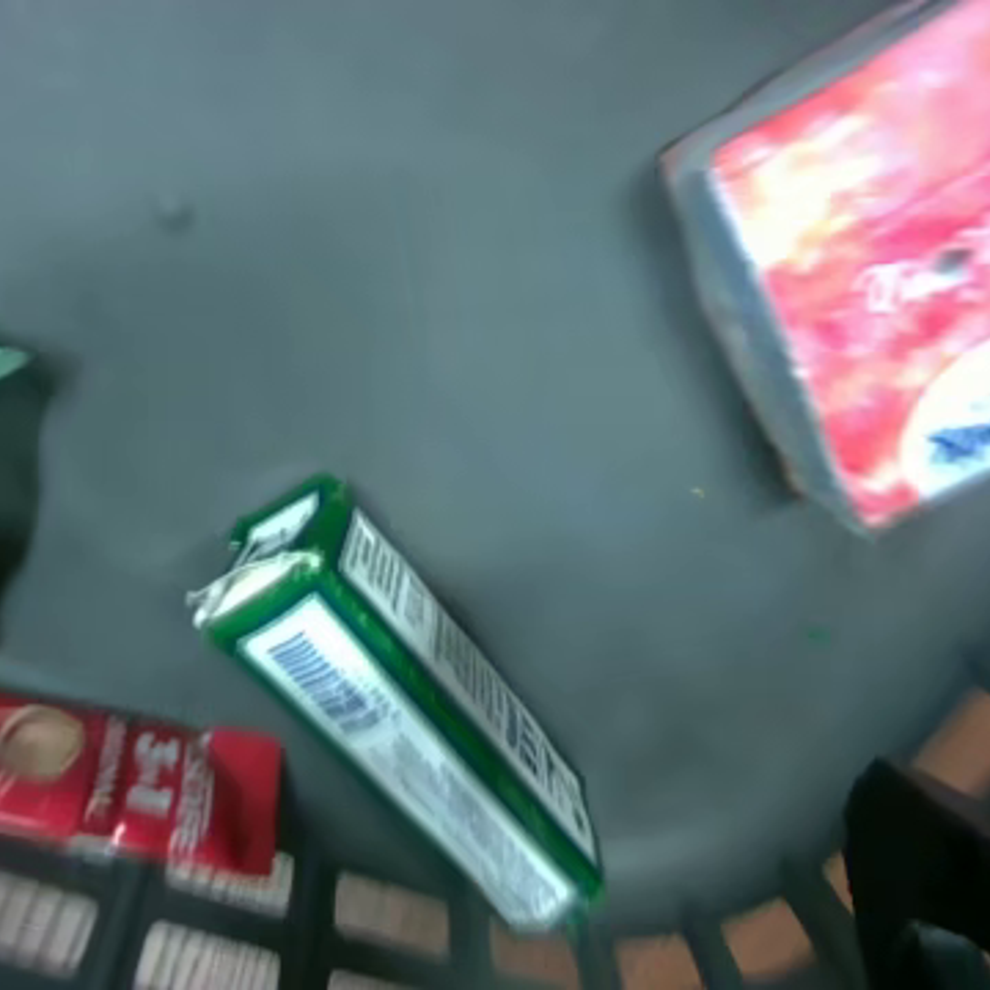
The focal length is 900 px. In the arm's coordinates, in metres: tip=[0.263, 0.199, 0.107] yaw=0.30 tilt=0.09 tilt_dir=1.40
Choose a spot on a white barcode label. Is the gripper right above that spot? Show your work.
White barcode label: pixel (380, 576)
Where the gripper would land: (375, 533)
Gap right in the picture ≈ 0.001 m
Gap up in the picture ≈ -0.008 m
Picture right, in the arm's axes = (cos(yaw), sin(yaw)) = (cos(0.30), sin(0.30)) = (0.955, 0.296)
Picture up, in the arm's axes = (-sin(yaw), cos(yaw)) = (-0.296, 0.955)
Move = gap right * picture right + gap up * picture up = 0.001 * (0.955, 0.296) + (-0.008) * (-0.296, 0.955) = (0.003, -0.007) m
Goal = tip + move = (0.263, 0.199) + (0.003, -0.007) = (0.266, 0.192) m
Distance to move = sqrt(0.003^2 + (-0.007)^2) = 0.008 m
Lined up (within 0.02 m)? 0.008 < 0.02, so yes
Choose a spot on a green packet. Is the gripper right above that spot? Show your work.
Green packet: pixel (320, 609)
Where the gripper would land: (375, 533)
Gap right in the picture ≈ -0.010 m
Gap up in the picture ≈ -0.005 m
Picture right, in the arm's axes = (cos(yaw), sin(yaw)) = (cos(0.30), sin(0.30)) = (0.955, 0.296)
Picture up, in the arm's axes = (-sin(yaw), cos(yaw)) = (-0.296, 0.955)
Move = gap right * picture right + gap up * picture up = -0.010 * (0.955, 0.296) + (-0.005) * (-0.296, 0.955) = (-0.008, -0.008) m
Goal = tip + move = (0.263, 0.199) + (-0.008, -0.008) = (0.255, 0.191) m
Distance to move = sqrt((-0.008)^2 + (-0.008)^2) = 0.011 m
Lined up (within 0.02 m)? 0.011 < 0.02, so yes
